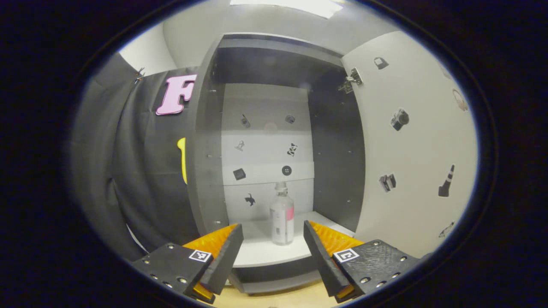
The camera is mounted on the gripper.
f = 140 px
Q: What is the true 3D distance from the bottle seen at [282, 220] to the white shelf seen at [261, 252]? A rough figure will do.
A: 12 centimetres.
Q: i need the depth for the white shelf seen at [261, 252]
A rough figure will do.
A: 27 centimetres.
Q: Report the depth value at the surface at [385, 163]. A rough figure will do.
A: 23 centimetres.
